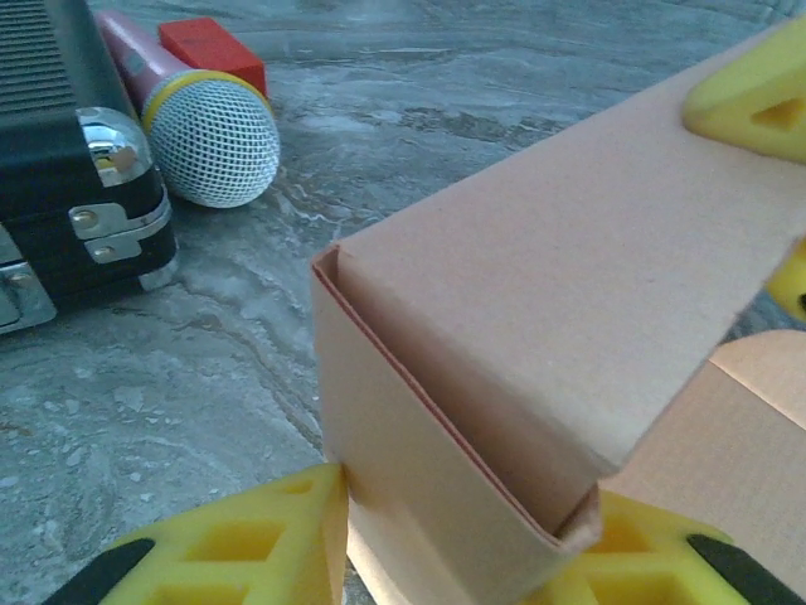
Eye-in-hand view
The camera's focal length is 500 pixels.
Q1. how far till the fingertips are even with the black case @ (85, 207)
A1. 6 cm

Q2. the 3d offset from hand to the paper box @ (513, 327) in hand frame
A2. Right: 1 cm, up: 4 cm, back: 2 cm

Q3. Does the black case @ (85, 207) lie on the left-hand or right-hand side of the gripper?
A3. Left

Q4. In the gripper's frame of reference, is the black case @ (85, 207) up or down from the jaws' axis, and how much?
A4. Up: 4 cm

